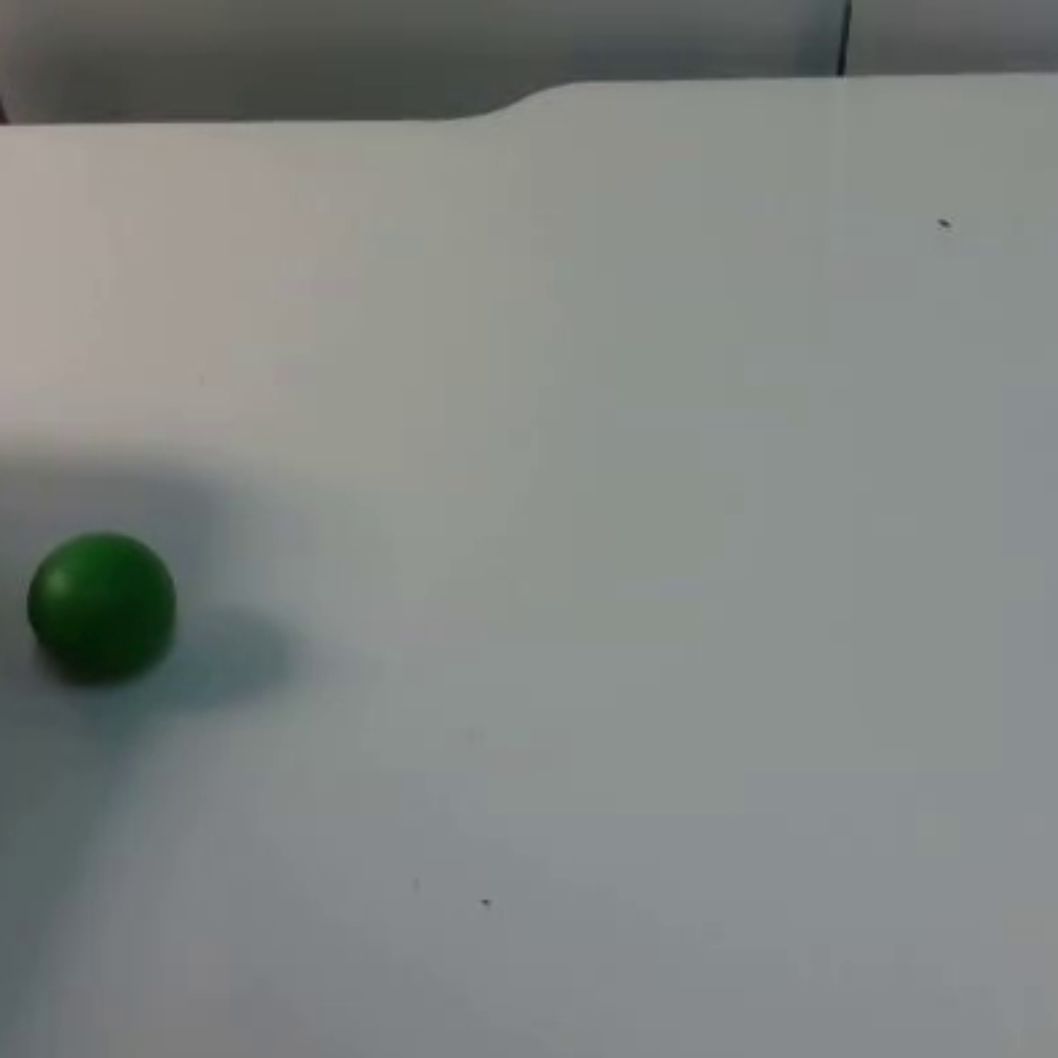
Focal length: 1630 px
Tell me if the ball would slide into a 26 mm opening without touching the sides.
nope
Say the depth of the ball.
I'd estimate 480 mm.
